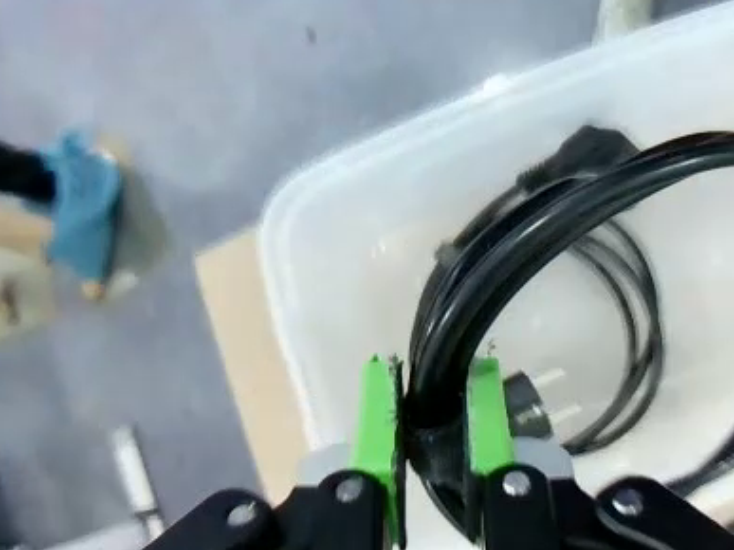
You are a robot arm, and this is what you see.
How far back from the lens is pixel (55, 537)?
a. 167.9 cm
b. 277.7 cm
a. 167.9 cm
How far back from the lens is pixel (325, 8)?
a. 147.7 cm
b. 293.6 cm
a. 147.7 cm
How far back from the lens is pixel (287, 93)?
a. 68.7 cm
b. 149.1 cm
b. 149.1 cm
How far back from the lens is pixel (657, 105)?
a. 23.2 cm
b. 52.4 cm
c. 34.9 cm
c. 34.9 cm
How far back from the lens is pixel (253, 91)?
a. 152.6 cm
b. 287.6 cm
a. 152.6 cm
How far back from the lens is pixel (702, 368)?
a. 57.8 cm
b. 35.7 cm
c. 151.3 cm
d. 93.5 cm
b. 35.7 cm
